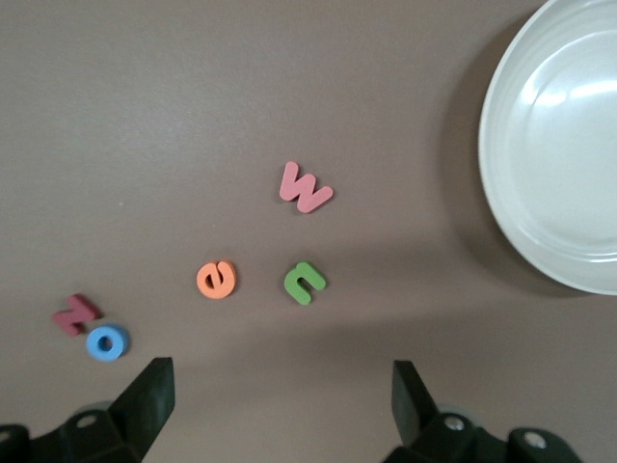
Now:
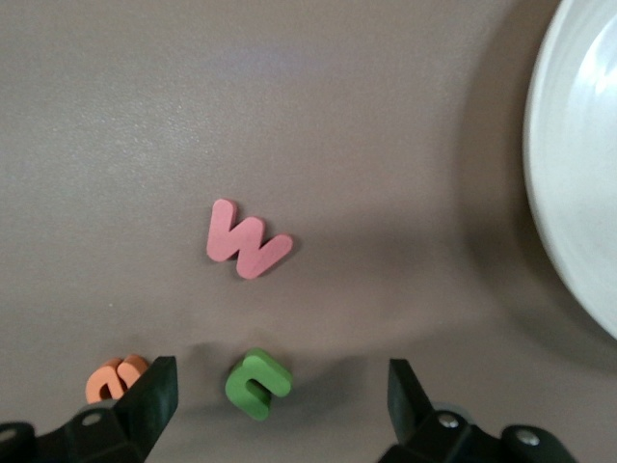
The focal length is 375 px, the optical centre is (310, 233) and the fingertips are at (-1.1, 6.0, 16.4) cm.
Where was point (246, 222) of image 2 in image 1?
[305, 177]
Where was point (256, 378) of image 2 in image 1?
[304, 277]
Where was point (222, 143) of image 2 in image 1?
[292, 126]
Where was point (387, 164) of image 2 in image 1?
[395, 146]
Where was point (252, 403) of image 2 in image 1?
[300, 293]
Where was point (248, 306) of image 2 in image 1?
[301, 231]
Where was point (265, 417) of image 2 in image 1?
[308, 302]
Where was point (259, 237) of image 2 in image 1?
[312, 187]
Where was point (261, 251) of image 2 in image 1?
[313, 195]
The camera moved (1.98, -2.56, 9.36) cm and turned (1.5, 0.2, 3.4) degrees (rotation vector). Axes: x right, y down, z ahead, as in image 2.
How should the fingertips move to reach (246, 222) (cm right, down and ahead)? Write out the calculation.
Same point in image 1: (305, 177)
Lens distortion: small
Corrected for the turn = (305, 177) rotated by (-1.5, -0.2, -3.4) degrees = (301, 187)
Parallax in x = 301 - 246 = 55 px
Pixels from centre = 301 - 310 = -9 px
Depth = (focal length × move right - pixels from centre × move ahead) / parallax = (375 × 1.98 - (-9) × 9.36) / 55 = (742.5 - (-84.24)) / 55 = 826.74 / 55 = 15.0 cm
Right of the camera = (x - centre x) × depth / focal length = (246 - 310) × 15.0 / 375 = -2.6 cm
Down from the camera = (y - centre y) × depth / focal length = (222 - 233) × 15.0 / 375 = -0.4 cm
Offset = (right, down, depth) - fingertips = (-2.6, -0.4, 15.0) - (-1.1, 6.0, 16.4) = (-1.5, -6.4, -1.4) cm
If I closed now, would that point be between the fingertips? no
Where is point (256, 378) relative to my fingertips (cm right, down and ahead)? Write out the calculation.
Same point in image 1: (304, 277)
Lens distortion: small
Corrected for the turn = (304, 277) rotated by (-1.5, -0.2, -3.4) degrees = (306, 287)
Parallax in y = 287 - 378 = -91 px
Pixels from centre = 287 - 233 = 54 px
Depth = (focal length × move down - pixels from centre × move ahead) / parallax = (375 × (-2.56) - 54 × 9.36) / (-91) = (-960 - 505.44) / (-91) = -1465.44 / (-91) = 16.1 cm
Right of the camera = (x - centre x) × depth / focal length = (256 - 310) × 16.1 / 375 = -2.3 cm
Down from the camera = (y - centre y) × depth / focal length = (378 - 233) × 16.1 / 375 = 6.2 cm
Offset = (right, down, depth) - fingertips = (-2.3, 6.2, 16.1) - (-1.1, 6.0, 16.4) = (-1.2, 0.2, -0.3) cm
If I closed now, would that point be between the fingertips? yes
